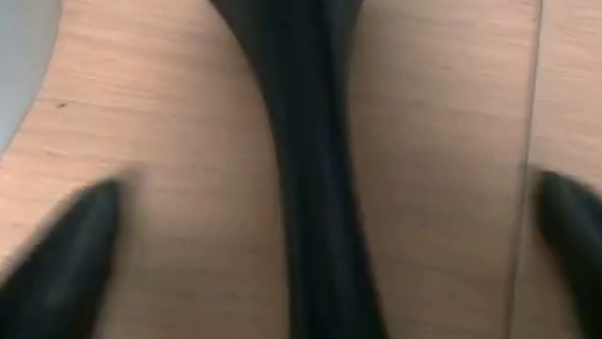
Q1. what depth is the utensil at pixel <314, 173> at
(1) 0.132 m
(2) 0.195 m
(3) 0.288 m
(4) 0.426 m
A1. (1) 0.132 m

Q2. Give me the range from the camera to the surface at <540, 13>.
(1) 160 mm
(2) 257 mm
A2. (1) 160 mm

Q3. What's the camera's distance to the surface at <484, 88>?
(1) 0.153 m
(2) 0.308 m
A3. (1) 0.153 m

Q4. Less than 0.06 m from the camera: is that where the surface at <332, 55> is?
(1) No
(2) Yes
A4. (1) No

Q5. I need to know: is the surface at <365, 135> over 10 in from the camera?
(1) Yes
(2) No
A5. (2) No

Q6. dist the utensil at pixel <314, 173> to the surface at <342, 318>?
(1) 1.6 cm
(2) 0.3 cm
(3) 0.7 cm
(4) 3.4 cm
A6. (4) 3.4 cm

